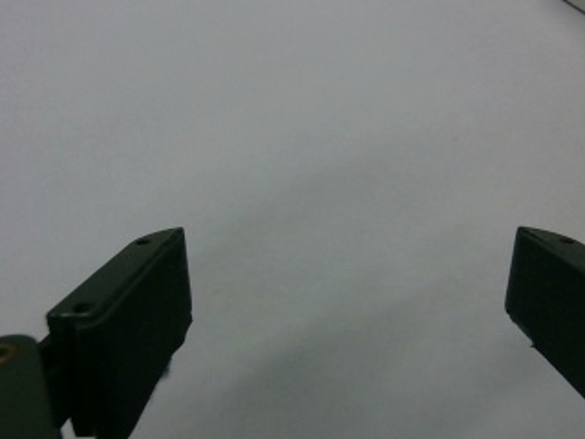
the spot at column 136, row 313 depth (from camera): 71 mm.
lens-to-spot at column 494, row 64 distance: 181 mm.
the spot at column 202, row 88 to the spot at column 494, row 64 dist: 141 mm.
closest to lens, the spot at column 545, row 251 or the spot at column 372, row 244: The spot at column 545, row 251.
